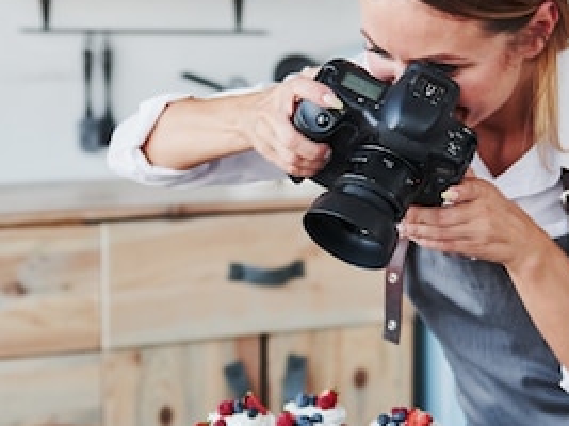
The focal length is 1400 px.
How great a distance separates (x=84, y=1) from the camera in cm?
319

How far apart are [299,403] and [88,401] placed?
1.08m

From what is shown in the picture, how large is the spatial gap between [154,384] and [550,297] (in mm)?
1432

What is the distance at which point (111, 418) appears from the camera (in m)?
2.68

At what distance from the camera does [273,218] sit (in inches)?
110

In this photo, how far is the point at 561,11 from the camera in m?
1.51

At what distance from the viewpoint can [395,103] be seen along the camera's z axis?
1.31 meters

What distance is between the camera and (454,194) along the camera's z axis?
1.37 metres

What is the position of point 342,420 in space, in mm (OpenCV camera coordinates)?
(66, 242, 1636)

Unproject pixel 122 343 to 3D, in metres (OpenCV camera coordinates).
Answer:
(-0.31, 0.25, 2.67)

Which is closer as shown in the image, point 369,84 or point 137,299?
point 369,84

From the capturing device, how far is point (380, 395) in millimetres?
2978

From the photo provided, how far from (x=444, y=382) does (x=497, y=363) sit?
1.40 metres

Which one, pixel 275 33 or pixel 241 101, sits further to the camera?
pixel 275 33

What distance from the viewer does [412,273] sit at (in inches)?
68.5

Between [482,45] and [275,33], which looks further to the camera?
[275,33]

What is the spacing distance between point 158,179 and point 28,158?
148 cm

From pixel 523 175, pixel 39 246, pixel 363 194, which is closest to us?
pixel 363 194

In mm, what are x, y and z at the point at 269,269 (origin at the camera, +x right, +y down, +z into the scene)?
(-30, 113, 2812)

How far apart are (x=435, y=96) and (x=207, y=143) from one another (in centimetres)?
41

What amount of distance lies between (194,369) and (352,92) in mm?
1477

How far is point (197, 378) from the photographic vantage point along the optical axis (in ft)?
9.09

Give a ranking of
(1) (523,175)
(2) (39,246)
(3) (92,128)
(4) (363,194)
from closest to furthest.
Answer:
(4) (363,194), (1) (523,175), (2) (39,246), (3) (92,128)
